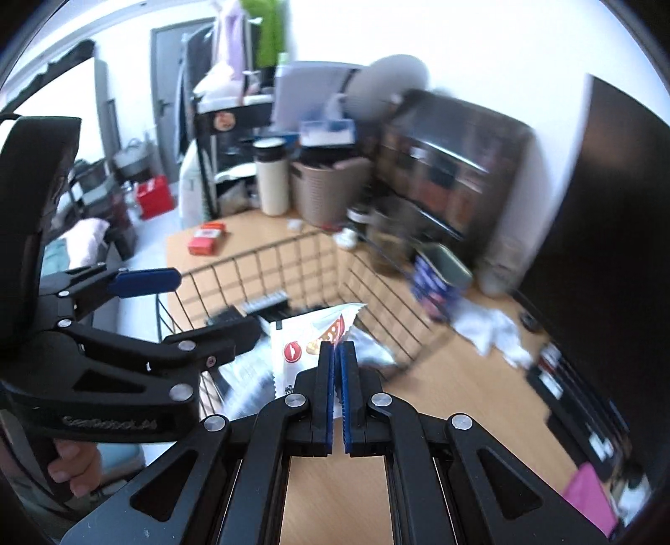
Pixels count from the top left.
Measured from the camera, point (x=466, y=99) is 37.1 centimetres away.
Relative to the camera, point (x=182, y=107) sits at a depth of 89.1 centimetres.
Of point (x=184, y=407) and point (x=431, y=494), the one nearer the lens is point (x=431, y=494).
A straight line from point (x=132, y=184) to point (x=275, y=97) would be 265.9 centimetres long.
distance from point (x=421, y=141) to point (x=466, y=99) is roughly 17.1 centimetres
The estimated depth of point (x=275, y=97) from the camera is 37.3 centimetres.
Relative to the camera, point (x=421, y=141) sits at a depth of 37.6 centimetres.
